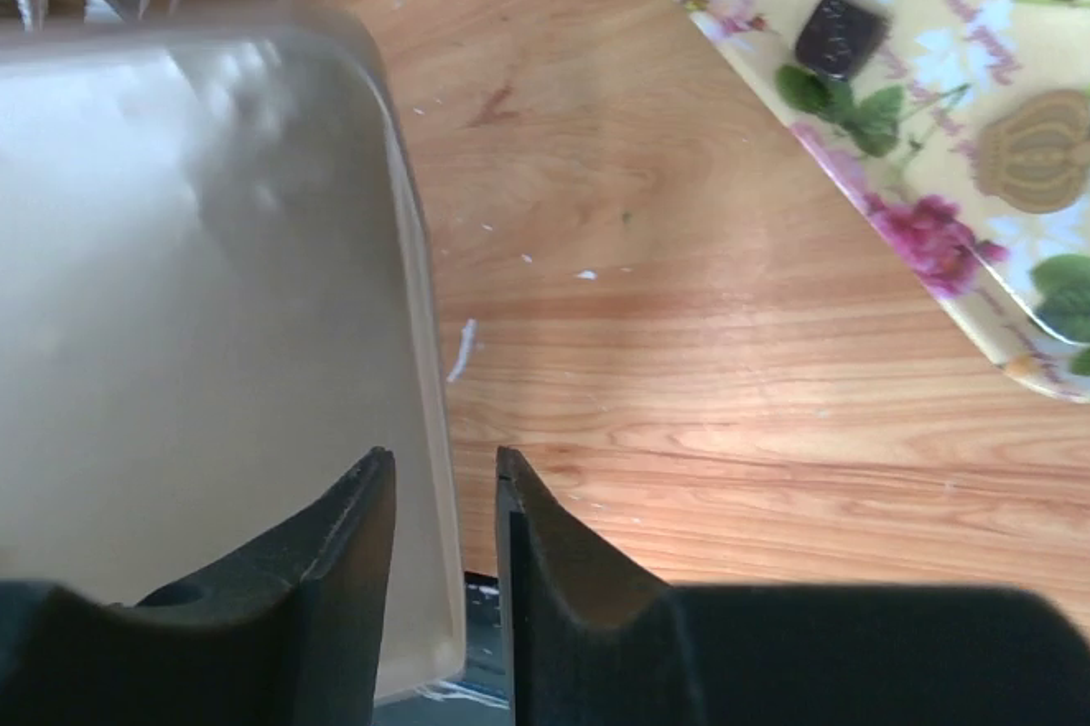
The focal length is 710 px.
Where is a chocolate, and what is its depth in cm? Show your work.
Location: (838, 30)
Edge pixels: (807, 19), (871, 55)
Span in pixels = sqrt((871 - 807)**2 + (55 - 19)**2) = 73 px
Actual span ~ 2.0 cm
Depth = focal length * actual span / span in pixels = 710 * 2.0 / 73 = 19.5 cm
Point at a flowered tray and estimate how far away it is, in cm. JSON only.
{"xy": [934, 249], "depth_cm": 18.2}
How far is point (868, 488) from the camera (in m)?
0.22
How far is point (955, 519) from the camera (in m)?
0.21
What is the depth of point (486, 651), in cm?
35.7
